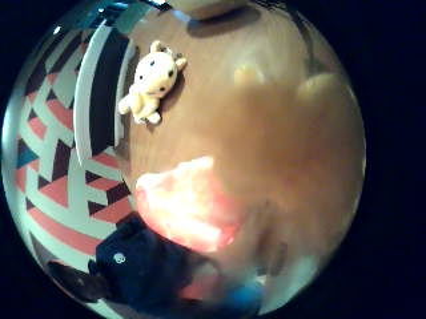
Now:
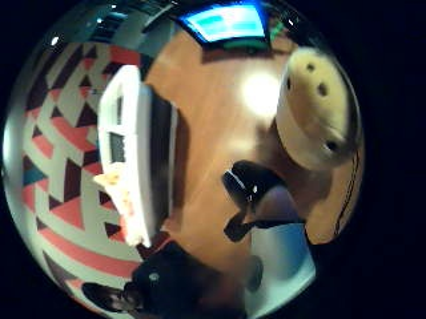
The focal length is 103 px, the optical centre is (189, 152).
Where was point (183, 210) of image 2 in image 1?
[130, 133]
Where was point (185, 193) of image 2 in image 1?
hidden
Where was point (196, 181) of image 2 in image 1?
hidden
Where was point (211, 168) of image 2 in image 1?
hidden
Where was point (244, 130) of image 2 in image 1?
[177, 29]
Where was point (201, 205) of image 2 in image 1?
hidden
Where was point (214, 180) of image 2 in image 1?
hidden
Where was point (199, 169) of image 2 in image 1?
hidden
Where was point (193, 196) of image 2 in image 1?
hidden
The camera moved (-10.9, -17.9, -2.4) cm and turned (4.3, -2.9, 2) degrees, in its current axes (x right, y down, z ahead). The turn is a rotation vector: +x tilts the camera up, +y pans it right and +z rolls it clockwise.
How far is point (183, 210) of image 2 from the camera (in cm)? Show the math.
In image 1: (130, 133)
Lens distortion: too large to triangulate
Estimated depth ≈ 25.1 cm
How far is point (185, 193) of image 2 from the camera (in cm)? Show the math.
In image 1: hidden, so can't triangulate
Estimated depth ≈ 23.9 cm
